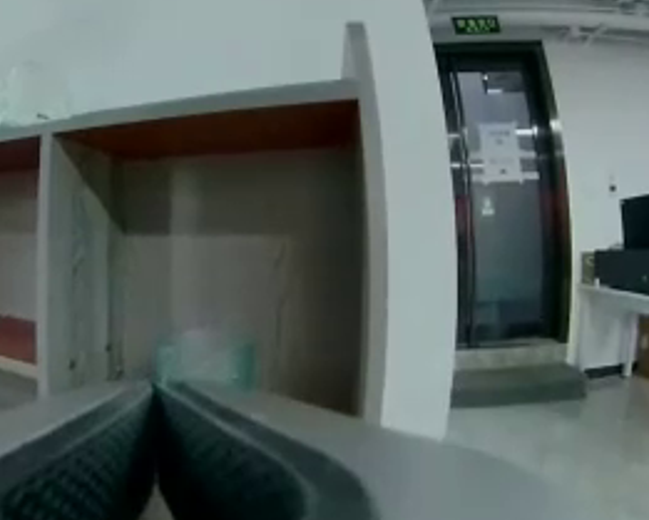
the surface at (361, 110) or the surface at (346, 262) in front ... The surface at (361, 110)
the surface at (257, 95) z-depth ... 23.8 centimetres
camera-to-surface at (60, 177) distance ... 25.2 centimetres
